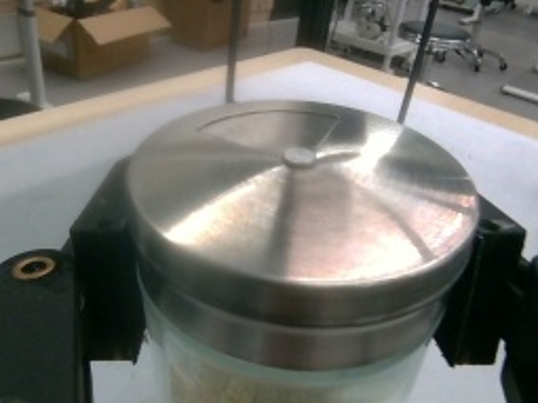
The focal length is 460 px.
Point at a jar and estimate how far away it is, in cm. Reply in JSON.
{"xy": [304, 207], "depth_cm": 7.4}
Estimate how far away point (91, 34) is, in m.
2.13
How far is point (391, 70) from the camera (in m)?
2.69
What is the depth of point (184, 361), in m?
0.07
